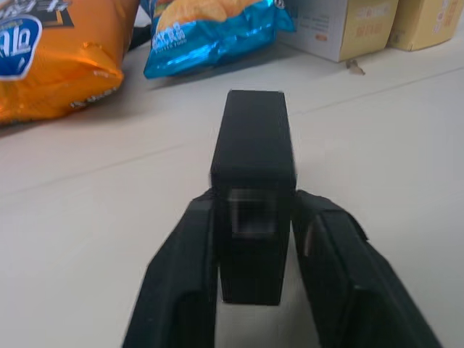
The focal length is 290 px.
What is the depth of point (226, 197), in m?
0.078
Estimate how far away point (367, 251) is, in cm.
6.2
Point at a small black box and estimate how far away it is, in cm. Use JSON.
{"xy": [254, 177], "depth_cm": 7.5}
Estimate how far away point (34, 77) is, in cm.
19.7
